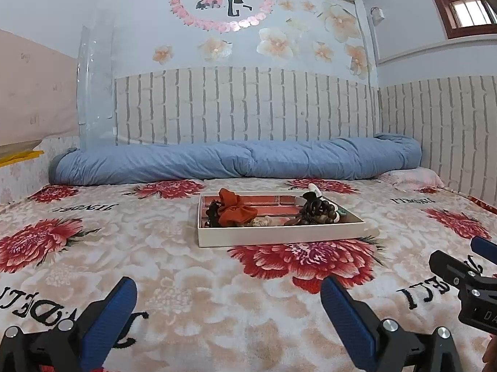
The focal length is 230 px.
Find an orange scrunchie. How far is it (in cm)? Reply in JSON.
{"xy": [232, 213], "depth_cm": 40.4}
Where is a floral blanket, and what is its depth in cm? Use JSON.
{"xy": [232, 360], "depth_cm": 17.1}
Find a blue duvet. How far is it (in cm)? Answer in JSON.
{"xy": [355, 157], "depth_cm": 91.7}
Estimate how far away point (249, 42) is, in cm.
108.5
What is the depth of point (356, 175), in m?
0.927
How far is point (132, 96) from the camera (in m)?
1.160
